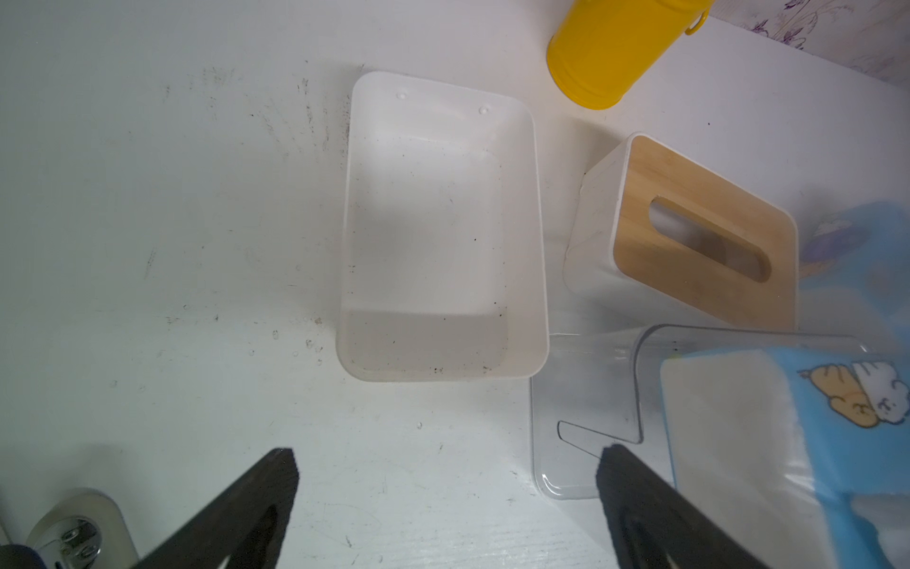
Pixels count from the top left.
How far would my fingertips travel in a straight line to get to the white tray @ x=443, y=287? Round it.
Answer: About 16 cm.
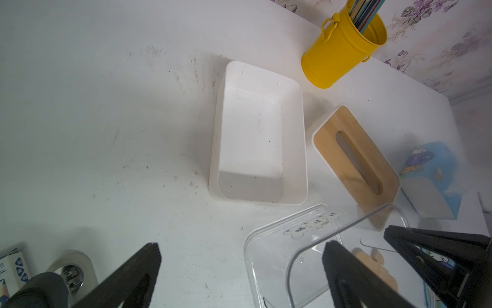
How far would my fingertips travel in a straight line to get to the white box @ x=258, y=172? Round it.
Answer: About 18 cm.
